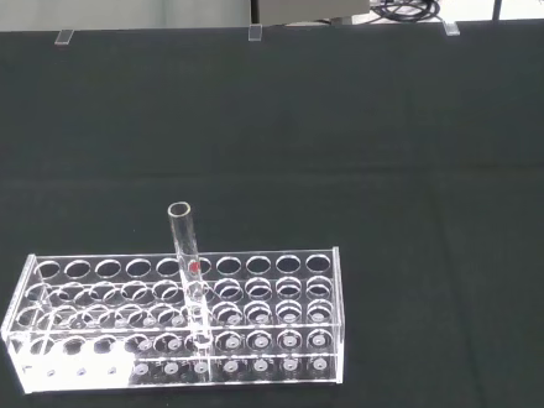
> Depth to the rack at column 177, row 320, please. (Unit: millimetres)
619 millimetres
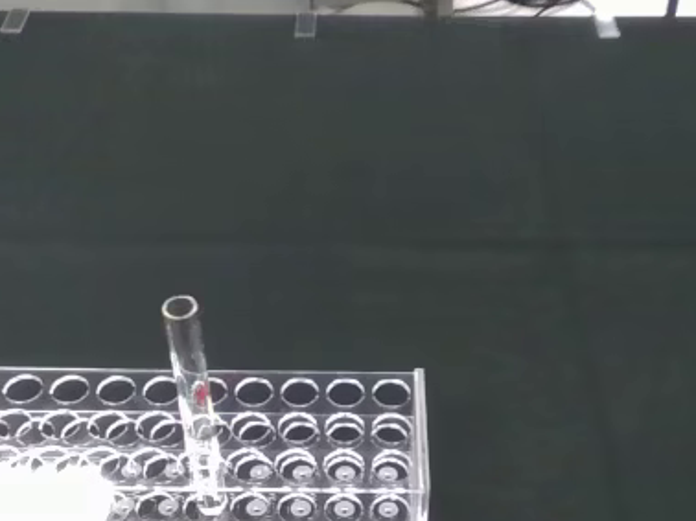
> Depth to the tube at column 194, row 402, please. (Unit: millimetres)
551 millimetres
